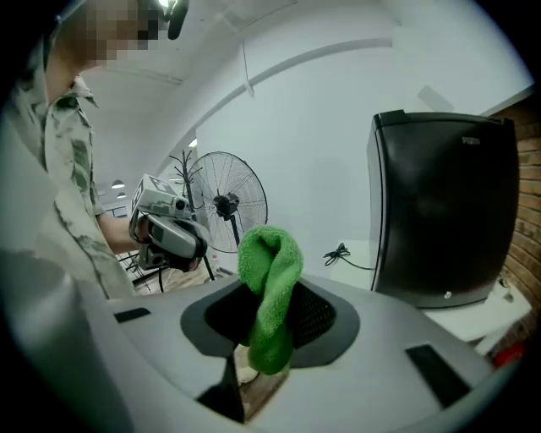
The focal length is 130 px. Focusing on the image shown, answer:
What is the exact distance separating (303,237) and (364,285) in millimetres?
637

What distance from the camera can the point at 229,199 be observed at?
3.092 ft

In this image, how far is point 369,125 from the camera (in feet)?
1.876

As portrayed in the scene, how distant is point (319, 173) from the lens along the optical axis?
2.682 ft

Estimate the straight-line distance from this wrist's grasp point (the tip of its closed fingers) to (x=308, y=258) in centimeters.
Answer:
99.0

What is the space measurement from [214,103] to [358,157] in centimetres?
152.3

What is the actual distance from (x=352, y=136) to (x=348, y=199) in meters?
0.401

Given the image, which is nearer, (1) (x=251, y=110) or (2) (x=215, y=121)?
(1) (x=251, y=110)

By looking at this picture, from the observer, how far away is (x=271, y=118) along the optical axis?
0.880 m

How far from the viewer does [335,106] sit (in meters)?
0.639

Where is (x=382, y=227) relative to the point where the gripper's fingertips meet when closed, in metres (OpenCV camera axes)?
(0.258, -0.023, 0.132)

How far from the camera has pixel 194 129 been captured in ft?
4.664

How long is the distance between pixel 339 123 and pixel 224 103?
1.187m

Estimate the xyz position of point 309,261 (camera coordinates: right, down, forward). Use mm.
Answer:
(306, 389, 999)

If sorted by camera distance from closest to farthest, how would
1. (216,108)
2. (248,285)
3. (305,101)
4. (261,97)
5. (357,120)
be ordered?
(248,285), (357,120), (305,101), (261,97), (216,108)

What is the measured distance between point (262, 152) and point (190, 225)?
0.959 metres

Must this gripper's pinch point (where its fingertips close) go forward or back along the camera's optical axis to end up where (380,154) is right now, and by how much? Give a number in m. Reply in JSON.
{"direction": "forward", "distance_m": 0.094}

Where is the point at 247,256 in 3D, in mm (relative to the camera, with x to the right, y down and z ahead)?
(-16, 26, 76)

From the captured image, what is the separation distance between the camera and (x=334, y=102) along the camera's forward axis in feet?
2.079

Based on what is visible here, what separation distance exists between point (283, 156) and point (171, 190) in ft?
2.806

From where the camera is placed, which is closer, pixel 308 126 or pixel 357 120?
pixel 357 120

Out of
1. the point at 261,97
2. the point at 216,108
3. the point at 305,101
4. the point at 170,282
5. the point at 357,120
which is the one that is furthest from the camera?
the point at 170,282

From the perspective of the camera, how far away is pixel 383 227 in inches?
9.17

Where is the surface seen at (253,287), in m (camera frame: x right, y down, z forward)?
(-0.013, 0.049, 0.077)

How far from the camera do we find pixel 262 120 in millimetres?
921

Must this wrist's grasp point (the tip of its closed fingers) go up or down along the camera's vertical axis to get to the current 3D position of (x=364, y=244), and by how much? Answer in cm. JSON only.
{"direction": "down", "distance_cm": 11.4}

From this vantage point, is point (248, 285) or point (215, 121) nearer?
point (248, 285)
